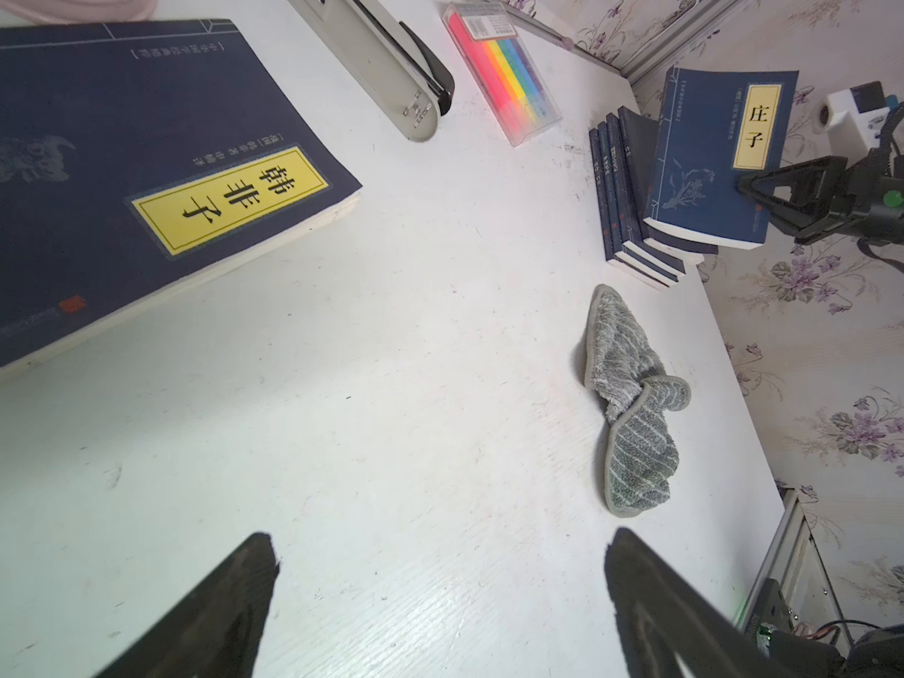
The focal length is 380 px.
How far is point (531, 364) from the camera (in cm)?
33.2
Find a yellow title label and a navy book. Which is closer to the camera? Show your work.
Yellow title label: at (192, 213), depth ≈ 18.8 cm
Navy book: at (723, 111), depth ≈ 43.0 cm
Depths: 18.8 < 43.0
Answer: yellow title label
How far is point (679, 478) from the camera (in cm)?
43.3
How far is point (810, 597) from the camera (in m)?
0.565
